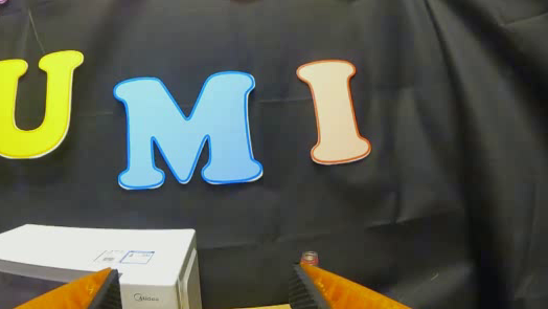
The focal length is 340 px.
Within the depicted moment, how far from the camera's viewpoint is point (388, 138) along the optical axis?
87.3cm

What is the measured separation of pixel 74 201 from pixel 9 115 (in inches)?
12.53

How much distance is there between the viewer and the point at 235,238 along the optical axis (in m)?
0.774

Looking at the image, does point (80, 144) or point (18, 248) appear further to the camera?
point (80, 144)

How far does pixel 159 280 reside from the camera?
393 mm

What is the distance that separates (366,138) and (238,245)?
1.457 feet

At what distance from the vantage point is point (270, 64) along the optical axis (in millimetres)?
828

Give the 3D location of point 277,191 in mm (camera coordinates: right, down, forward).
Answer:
(11, 100, 804)

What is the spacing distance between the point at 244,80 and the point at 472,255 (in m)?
0.849

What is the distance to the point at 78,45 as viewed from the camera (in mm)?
722

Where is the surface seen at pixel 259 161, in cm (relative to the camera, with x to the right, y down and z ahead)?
(-3.3, 2.0, 80.3)

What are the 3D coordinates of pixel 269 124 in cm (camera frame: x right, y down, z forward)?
(-1.0, -8.3, 81.5)

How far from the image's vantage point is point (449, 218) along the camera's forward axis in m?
0.853

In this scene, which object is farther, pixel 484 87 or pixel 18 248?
pixel 484 87

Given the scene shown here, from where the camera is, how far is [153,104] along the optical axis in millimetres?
757

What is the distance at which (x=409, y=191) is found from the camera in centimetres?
85.6

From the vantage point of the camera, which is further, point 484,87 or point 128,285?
point 484,87

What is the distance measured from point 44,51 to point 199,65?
43.4 cm

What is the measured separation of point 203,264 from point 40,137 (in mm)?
541

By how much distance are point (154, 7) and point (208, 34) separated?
176 mm

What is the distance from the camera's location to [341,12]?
2.895 ft
